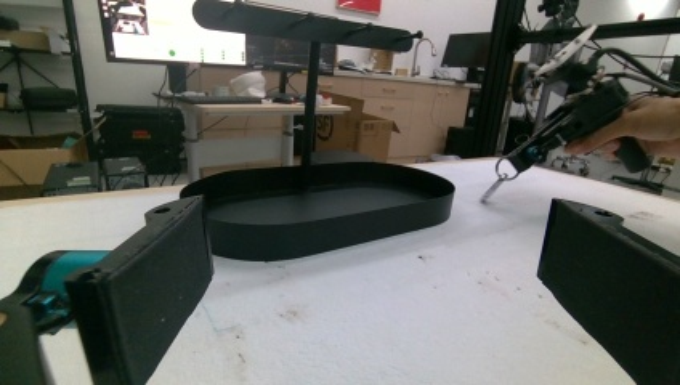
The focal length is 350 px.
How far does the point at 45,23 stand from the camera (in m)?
2.28

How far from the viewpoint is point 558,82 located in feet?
1.38

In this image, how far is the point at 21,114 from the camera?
2363 mm

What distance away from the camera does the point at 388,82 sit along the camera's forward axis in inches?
116.53

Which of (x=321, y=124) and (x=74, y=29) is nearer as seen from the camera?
(x=74, y=29)

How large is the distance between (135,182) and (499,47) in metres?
1.62

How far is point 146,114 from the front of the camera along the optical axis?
94.66 inches

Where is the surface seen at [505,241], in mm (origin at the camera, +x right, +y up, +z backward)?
(160, -47, -335)

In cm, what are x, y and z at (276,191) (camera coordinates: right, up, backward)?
(-7.5, 0.1, -41.0)

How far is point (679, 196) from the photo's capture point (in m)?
1.57

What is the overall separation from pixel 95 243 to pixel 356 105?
2.15 metres

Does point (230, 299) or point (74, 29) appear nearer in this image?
point (230, 299)

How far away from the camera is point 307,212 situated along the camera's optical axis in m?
0.36

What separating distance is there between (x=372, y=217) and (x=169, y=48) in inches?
61.34

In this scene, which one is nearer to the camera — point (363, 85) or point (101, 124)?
point (101, 124)

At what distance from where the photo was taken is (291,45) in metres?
1.90

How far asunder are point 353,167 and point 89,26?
2.76m

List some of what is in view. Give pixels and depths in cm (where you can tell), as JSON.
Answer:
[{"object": "thin key", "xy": [491, 191], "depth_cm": 48.9}, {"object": "ring", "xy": [507, 169]}, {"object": "tray", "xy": [321, 230], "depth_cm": 27.7}]
